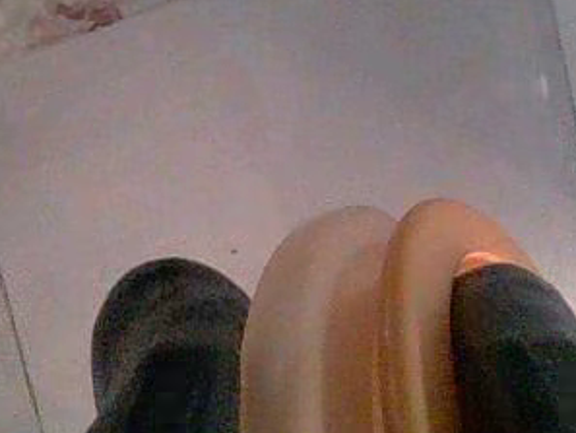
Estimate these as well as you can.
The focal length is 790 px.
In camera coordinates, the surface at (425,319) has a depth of 7.7 cm.
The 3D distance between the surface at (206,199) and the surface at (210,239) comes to 3.3 cm.
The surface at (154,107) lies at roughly 63.4 cm from the camera.
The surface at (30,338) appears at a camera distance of 62.9 cm.
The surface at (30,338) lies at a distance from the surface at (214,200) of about 18.4 cm.
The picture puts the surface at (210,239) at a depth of 63.6 cm.
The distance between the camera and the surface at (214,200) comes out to 63.6 cm.
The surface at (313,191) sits 63.9 cm from the camera.
